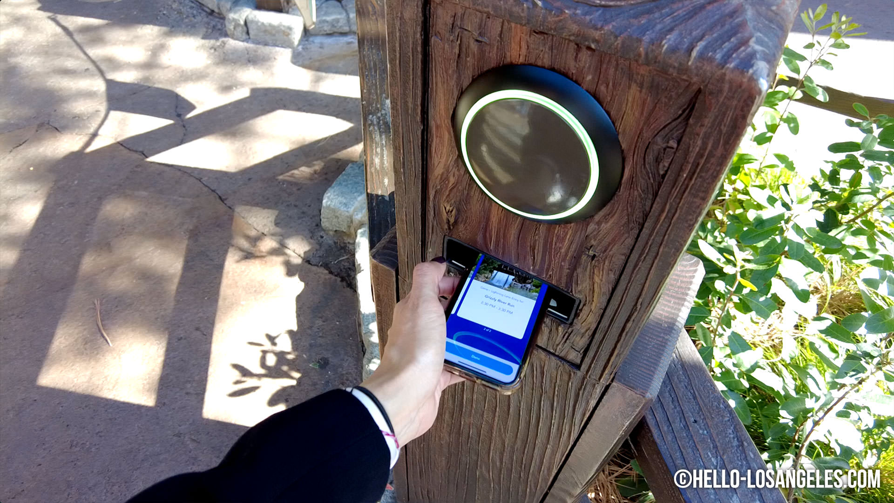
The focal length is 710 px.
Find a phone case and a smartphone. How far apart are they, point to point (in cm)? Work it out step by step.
Phone case: pixel (523, 360), depth: about 75.4 cm
Smartphone: pixel (492, 322), depth: about 77.1 cm
Offset across the image: about 4.9 cm
Depth offset = 77.1 - 75.4 = 1.7 cm
Distance = sqrt(offset across the image^2 + depth offset^2) = sqrt(4.9^2 + 1.7^2) = 5.2 cm
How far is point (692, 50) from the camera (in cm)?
51.4
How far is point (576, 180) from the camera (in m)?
0.616
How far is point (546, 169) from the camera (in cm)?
62.4
